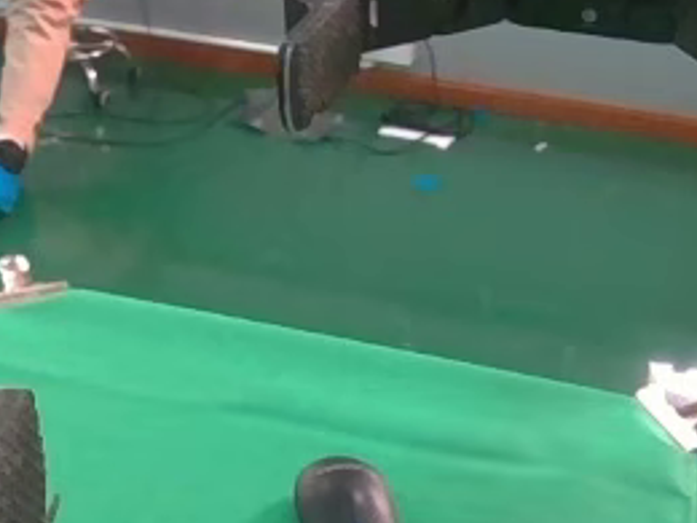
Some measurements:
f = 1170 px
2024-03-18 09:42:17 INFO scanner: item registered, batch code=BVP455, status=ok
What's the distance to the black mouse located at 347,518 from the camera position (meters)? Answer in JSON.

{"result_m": 0.70}

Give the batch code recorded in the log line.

BVP455

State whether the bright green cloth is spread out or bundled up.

Spread out

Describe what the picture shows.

A bright green cloth is stretched out above a dark green floor, with a rounded black object on the cloth, dark gripper parts at the edges, and a person's leg, cables and a wheeled base in the background.

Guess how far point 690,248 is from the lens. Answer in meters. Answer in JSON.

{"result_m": 2.72}

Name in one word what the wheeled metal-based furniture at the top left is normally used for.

Sitting

